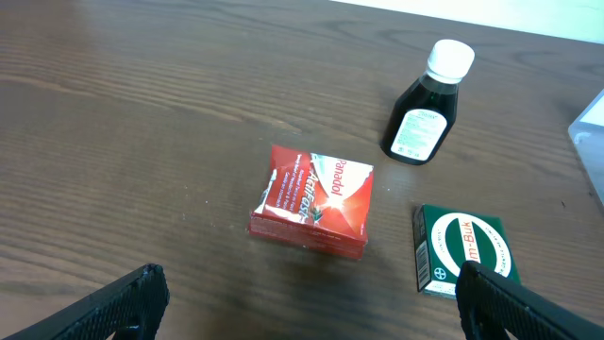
[INFO] the white cap at [451, 56] breadth: 3.0 centimetres
[INFO] the red box at [311, 212] width across: 7.6 centimetres
